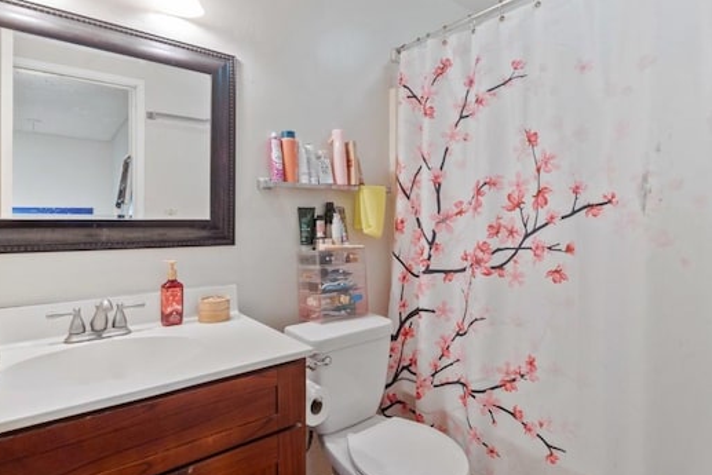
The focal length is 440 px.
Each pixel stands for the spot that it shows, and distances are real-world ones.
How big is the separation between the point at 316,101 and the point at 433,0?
3.15 ft

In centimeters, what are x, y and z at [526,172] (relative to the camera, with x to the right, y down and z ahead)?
(58, -22, 144)

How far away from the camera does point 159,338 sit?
4.31ft

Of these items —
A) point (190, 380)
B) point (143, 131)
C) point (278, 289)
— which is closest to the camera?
point (190, 380)

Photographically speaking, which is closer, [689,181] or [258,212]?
[689,181]

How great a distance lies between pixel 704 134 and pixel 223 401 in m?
1.37

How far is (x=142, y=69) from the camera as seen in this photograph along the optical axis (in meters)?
1.44

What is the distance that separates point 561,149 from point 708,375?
2.42 ft

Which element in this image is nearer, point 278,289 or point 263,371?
point 263,371

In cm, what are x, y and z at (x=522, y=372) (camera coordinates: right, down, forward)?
(57, 46, 147)

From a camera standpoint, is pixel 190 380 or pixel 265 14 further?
pixel 265 14

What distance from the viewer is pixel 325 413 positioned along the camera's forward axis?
4.94 feet

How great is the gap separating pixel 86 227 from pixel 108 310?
0.25 metres

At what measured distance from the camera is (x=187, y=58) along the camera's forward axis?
1501 mm

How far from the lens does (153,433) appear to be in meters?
0.99

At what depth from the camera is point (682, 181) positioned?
1.10m

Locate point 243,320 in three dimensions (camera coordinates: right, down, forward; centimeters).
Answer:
(-38, 28, 151)

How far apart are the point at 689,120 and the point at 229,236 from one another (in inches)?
57.2

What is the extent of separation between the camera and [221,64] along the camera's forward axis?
156cm

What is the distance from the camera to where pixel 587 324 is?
1.31 metres

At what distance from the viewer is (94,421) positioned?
0.93 meters

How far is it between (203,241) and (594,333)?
4.27 feet

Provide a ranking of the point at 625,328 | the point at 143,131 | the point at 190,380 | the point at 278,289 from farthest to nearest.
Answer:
the point at 278,289 > the point at 143,131 > the point at 625,328 > the point at 190,380
